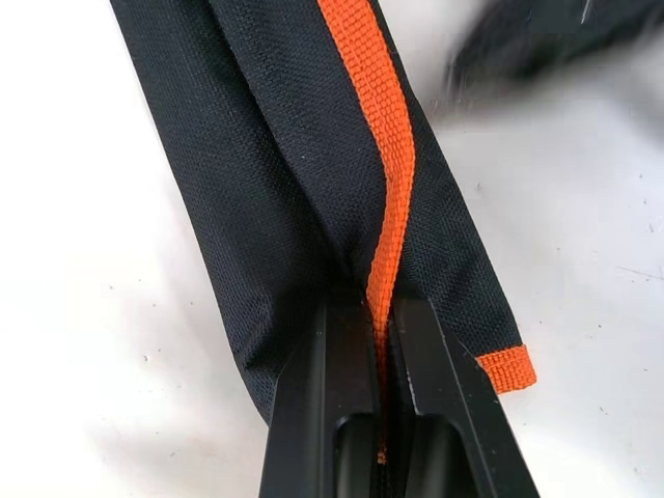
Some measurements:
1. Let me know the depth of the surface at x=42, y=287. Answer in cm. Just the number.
11.0
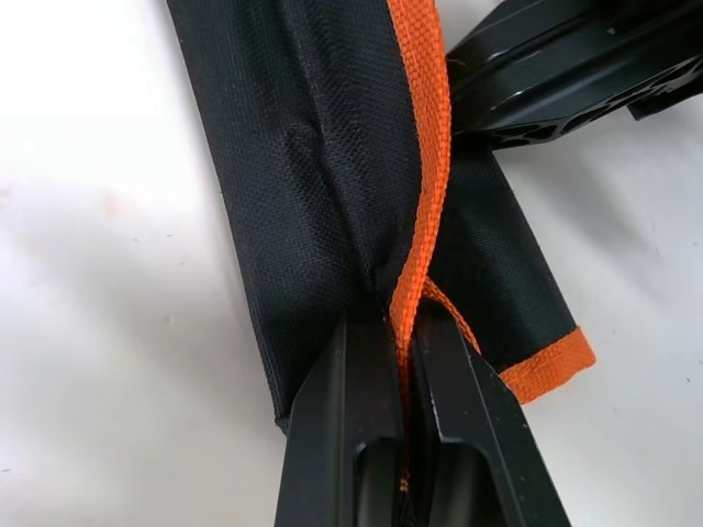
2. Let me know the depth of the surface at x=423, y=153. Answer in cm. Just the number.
8.6
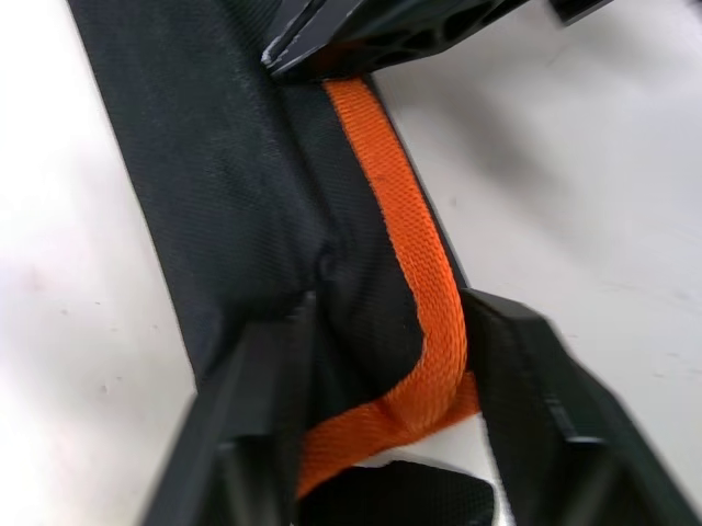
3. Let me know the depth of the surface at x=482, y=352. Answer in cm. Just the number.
8.3
